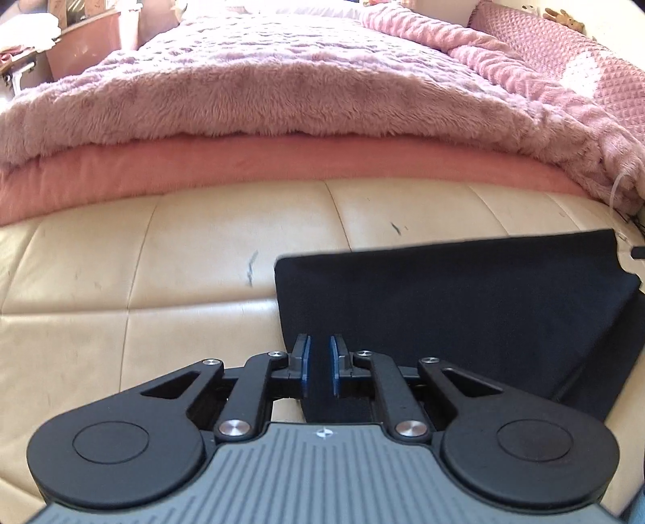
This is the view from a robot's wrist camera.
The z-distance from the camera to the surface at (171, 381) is 0.07 m.
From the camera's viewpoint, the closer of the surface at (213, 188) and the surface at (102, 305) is the surface at (102, 305).
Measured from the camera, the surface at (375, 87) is 0.35 m away.
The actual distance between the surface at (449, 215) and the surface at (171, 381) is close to 0.32 m.
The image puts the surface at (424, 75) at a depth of 0.37 m.
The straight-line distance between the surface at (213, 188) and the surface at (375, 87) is 0.25 m.
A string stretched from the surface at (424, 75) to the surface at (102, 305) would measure 0.51 m.
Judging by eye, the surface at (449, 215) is 0.32 m from the camera.
